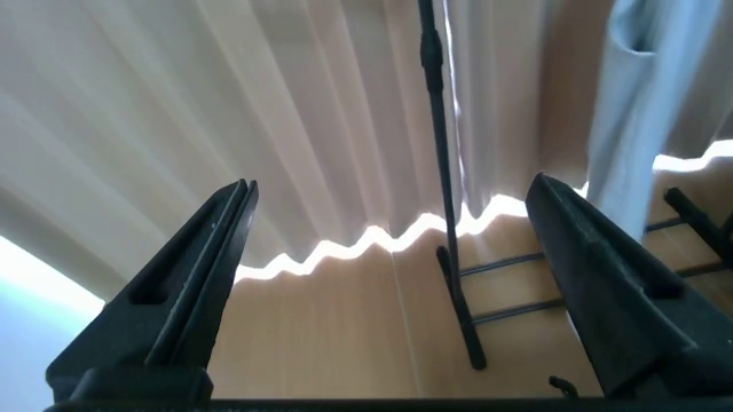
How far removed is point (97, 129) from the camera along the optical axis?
2.948 feet

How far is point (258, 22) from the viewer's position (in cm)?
74.6

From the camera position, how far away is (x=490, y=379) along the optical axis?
3.150 feet

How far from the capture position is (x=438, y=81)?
1.849 ft

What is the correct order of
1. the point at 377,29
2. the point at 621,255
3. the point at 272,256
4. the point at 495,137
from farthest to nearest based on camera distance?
the point at 272,256 → the point at 495,137 → the point at 377,29 → the point at 621,255

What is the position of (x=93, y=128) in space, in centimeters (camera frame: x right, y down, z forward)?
(-64.1, -18.2, 89.8)

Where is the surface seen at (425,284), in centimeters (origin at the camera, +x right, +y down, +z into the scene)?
(20.1, 24.9, 117.8)

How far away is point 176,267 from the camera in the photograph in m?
0.113

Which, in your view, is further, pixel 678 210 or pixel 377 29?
pixel 678 210

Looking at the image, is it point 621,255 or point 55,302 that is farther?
point 55,302

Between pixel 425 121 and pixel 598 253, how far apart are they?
922mm

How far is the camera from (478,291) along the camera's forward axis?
1110 millimetres

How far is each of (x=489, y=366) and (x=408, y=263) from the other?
39.3 cm

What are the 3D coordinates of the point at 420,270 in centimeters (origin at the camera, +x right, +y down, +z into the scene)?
(19.1, 21.2, 121.1)

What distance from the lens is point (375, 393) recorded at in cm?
101.8

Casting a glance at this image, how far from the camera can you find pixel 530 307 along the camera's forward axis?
103.7cm

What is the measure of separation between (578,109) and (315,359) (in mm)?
1014

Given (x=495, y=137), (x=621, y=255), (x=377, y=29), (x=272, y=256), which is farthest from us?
(x=272, y=256)

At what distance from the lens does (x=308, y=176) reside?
108.1 centimetres

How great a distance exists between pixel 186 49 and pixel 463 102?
63.4cm

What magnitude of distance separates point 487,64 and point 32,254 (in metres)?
1.400

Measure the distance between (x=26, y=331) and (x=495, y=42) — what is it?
158.0 centimetres
